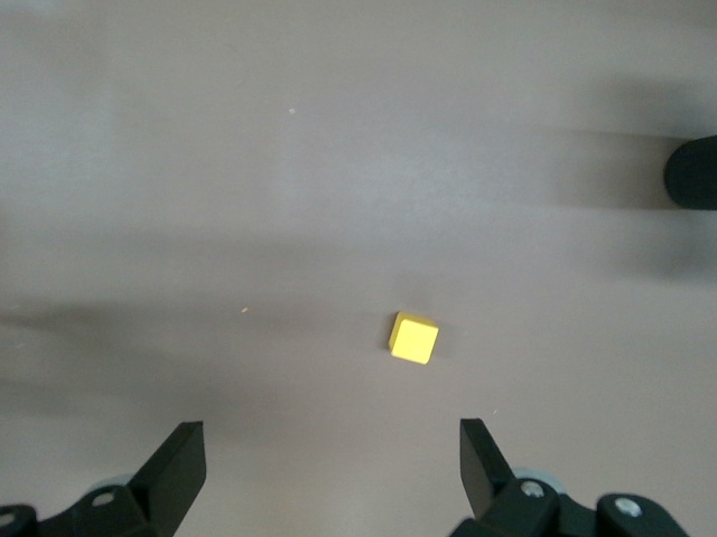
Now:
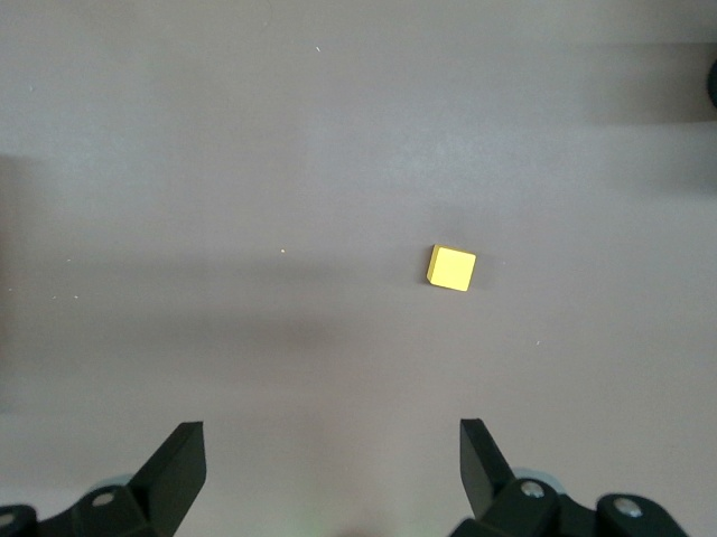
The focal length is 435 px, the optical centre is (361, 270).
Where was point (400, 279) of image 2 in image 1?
[362, 343]
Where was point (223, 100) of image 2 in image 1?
[191, 154]
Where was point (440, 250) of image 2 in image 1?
[404, 321]
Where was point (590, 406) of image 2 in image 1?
[542, 474]
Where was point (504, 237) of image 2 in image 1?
[467, 308]
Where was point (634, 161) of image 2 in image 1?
[594, 242]
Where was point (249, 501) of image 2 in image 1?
out of view
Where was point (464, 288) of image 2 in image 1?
[424, 361]
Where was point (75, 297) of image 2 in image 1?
[19, 344]
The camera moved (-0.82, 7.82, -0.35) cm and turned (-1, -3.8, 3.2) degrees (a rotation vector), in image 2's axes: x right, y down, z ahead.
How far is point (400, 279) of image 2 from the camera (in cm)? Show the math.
Match in image 1: (362, 343)
Lens distortion: small
Corrected for the turn = (362, 343) rotated by (1, 3.8, -3.2) degrees = (395, 334)
Parallax in y = 334 − 279 = 55 px
Pixels from centre = 334 − 270 = 64 px
Depth = (focal length × move down − pixels from centre × move ahead) / parallax = (435 × 7.82 − 64 × (-0.35)) / 55 = (3401.7 − (-22.4)) / 55 = 3424.1 / 55 = 62.3 cm
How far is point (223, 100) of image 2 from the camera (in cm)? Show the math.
Match in image 1: (191, 154)
Lens distortion: small
Corrected for the turn = (191, 154) rotated by (1, 3.8, -3.2) degrees = (217, 157)
Parallax in y = 157 − 100 = 57 px
Pixels from centre = 157 − 270 = -113 px
Depth = (focal length × move down − pixels from centre × move ahead) / parallax = (435 × 7.82 − (-113) × (-0.35)) / 57 = (3401.7 − 39.55) / 57 = 3362.15 / 57 = 59.0 cm
